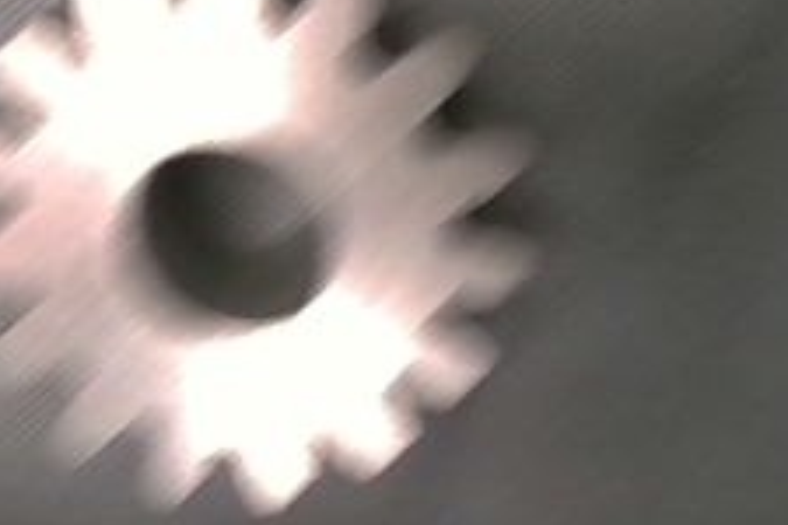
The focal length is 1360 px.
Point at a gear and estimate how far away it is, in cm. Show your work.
Location: (166, 78)
Endpoints: (67, 22), (418, 422)
Size in pixels = √((418 − 67)² + (422 − 22)²) = 532 px
True size ≈ 4.8 cm
Distance = focal length × true size / size in pixels = 1360 × 4.8 / 532 = 12.3 cm
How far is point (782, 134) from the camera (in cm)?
11.7
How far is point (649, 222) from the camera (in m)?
0.120
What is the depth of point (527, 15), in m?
0.115
